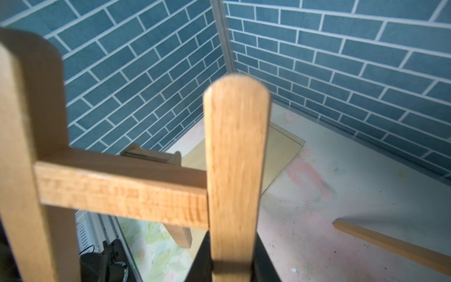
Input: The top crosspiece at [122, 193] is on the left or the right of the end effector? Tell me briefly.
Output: To center on the top crosspiece at [122, 193], the arm must translate left.
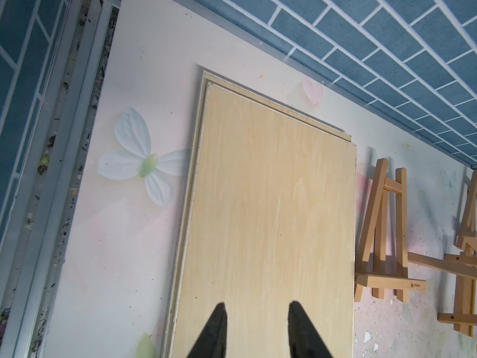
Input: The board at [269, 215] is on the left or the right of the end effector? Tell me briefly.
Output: To center on the board at [269, 215], the arm must translate right.
